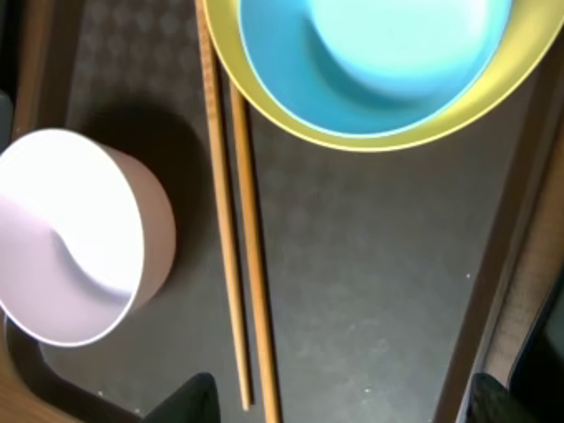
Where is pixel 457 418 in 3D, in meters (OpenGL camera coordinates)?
(0.090, -0.106, -0.266)

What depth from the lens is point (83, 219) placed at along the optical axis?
0.355 m

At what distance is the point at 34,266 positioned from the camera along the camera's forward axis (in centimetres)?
34.6

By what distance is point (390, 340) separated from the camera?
0.279 meters

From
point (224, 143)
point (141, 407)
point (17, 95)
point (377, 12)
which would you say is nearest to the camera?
point (377, 12)

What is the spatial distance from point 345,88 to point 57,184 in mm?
188

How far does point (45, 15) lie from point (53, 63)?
0.104 ft

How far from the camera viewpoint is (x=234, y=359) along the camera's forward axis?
0.320 metres

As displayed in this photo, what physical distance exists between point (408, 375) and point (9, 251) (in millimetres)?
244

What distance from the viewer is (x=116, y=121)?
344 millimetres

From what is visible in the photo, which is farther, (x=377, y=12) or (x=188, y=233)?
(x=188, y=233)

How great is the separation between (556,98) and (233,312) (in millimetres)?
204

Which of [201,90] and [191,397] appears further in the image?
[201,90]

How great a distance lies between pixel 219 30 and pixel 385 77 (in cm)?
9.0

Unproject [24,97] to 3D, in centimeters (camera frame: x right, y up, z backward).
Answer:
(-17.0, 7.6, -37.8)

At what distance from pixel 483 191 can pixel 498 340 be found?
0.243 feet

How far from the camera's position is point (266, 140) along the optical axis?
0.302 meters

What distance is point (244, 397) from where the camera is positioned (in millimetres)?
314

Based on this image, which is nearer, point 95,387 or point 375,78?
point 375,78

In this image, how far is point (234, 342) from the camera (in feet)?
1.033

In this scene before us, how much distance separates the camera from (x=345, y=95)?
27.3 centimetres

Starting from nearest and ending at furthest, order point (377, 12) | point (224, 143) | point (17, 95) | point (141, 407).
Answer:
point (377, 12) → point (224, 143) → point (141, 407) → point (17, 95)

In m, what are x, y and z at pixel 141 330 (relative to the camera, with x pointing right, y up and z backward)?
(-0.087, -0.075, -0.348)
